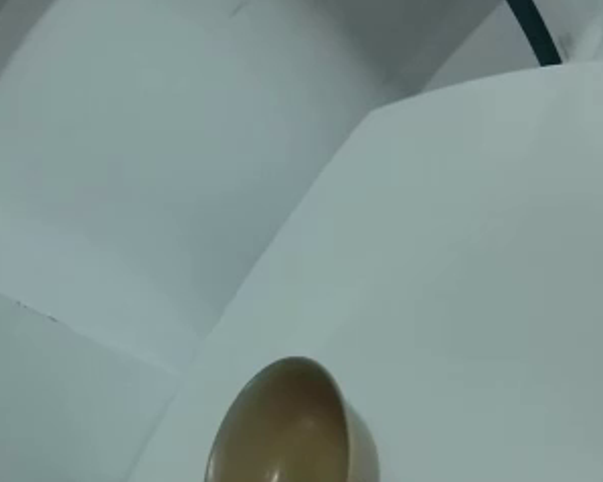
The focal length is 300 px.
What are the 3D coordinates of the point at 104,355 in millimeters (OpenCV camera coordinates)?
(-296, 149, 392)

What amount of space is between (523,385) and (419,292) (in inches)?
3.40

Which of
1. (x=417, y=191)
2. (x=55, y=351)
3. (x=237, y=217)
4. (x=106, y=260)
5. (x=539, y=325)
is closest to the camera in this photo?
(x=539, y=325)

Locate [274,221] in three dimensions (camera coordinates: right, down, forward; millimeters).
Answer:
(-55, -40, 643)

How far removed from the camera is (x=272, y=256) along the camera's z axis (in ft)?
1.385

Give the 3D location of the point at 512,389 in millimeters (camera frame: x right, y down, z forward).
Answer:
(89, 57, 99)

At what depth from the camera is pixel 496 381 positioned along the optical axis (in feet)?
0.349

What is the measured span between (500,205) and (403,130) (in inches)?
8.04

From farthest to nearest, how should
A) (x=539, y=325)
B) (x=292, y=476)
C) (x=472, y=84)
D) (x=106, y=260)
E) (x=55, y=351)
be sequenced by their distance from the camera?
(x=106, y=260) → (x=55, y=351) → (x=472, y=84) → (x=292, y=476) → (x=539, y=325)

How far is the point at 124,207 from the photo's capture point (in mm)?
545

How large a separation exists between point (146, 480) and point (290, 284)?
0.372 metres

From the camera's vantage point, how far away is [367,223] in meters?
0.279

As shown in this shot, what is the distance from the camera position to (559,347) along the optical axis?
95 millimetres

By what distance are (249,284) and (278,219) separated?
0.792 ft

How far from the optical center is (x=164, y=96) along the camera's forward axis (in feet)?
1.791

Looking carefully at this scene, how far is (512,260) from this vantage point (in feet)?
0.460

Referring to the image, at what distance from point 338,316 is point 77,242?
53.1 cm

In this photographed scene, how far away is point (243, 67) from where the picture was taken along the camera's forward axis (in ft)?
1.917

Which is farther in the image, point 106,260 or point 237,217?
point 237,217

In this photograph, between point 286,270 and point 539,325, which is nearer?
point 539,325

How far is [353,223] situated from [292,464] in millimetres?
220

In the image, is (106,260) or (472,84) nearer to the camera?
(472,84)

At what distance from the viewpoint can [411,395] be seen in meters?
0.134
